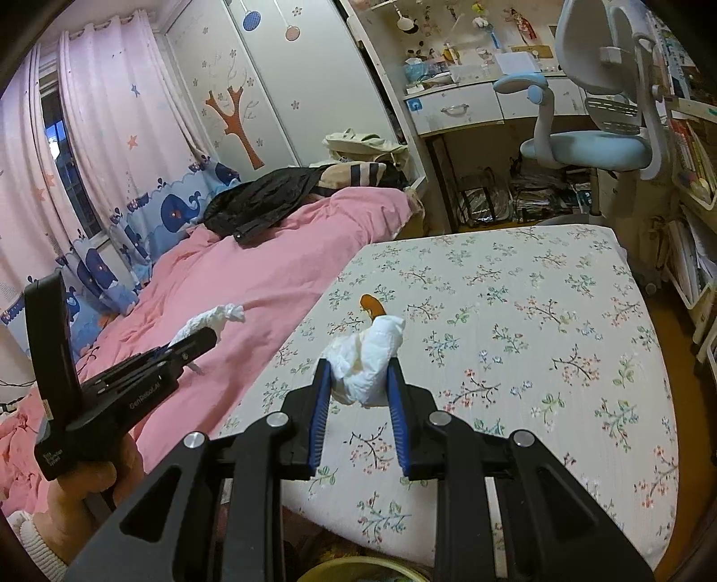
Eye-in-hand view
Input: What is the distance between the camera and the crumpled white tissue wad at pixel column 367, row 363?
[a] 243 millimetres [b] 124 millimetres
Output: [b]
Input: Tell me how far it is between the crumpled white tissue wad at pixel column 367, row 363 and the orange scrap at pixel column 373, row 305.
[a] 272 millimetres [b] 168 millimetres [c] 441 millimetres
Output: [a]
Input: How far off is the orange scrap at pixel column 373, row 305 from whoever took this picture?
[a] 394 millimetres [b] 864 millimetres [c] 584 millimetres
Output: [a]
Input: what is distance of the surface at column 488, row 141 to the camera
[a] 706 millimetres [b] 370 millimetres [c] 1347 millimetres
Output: [c]
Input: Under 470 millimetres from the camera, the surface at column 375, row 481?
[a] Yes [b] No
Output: [a]
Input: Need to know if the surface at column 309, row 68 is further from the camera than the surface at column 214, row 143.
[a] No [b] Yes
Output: [a]
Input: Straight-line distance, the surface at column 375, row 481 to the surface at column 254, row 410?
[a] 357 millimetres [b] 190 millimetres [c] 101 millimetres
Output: [b]
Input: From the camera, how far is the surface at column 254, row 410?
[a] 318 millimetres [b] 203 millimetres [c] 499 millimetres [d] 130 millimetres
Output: [a]
